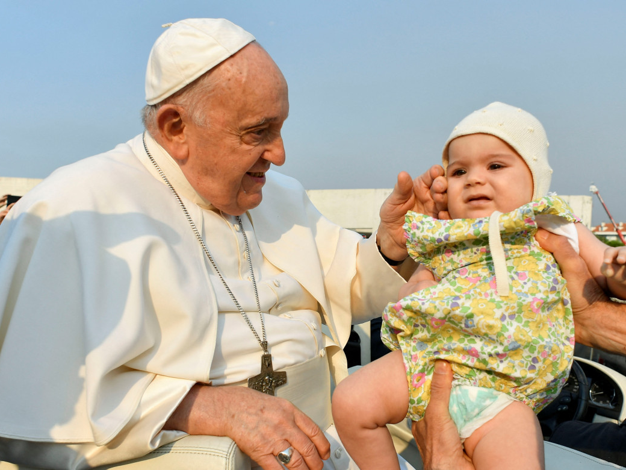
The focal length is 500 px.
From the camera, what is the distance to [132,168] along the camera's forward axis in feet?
8.04

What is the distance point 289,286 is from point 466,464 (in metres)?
1.24

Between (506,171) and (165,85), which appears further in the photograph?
(165,85)

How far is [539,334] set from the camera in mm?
1813

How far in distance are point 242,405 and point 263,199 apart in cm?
148

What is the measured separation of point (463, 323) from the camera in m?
1.86

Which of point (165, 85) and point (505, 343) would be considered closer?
point (505, 343)

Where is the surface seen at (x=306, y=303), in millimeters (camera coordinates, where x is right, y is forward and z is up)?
(-41, 2881, -394)

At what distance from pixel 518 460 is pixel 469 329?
17.7 inches

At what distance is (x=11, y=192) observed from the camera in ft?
129

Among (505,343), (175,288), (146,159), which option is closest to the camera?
(505,343)

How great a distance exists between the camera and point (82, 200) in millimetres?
2088

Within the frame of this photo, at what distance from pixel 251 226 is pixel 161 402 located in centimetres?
125

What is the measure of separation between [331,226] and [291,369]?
116 cm

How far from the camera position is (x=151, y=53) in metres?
2.60

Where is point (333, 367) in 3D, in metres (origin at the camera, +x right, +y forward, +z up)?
(0.12, 2.95, -0.78)

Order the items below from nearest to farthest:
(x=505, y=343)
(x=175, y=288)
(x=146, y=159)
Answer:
(x=505, y=343) < (x=175, y=288) < (x=146, y=159)

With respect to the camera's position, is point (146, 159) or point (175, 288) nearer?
point (175, 288)

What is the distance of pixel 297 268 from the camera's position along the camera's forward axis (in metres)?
2.84

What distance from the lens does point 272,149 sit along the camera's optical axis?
2485 millimetres

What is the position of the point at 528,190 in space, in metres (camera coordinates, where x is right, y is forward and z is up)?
(0.85, 2.00, 0.18)

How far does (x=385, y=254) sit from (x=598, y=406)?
187cm

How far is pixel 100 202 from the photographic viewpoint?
2.14 metres
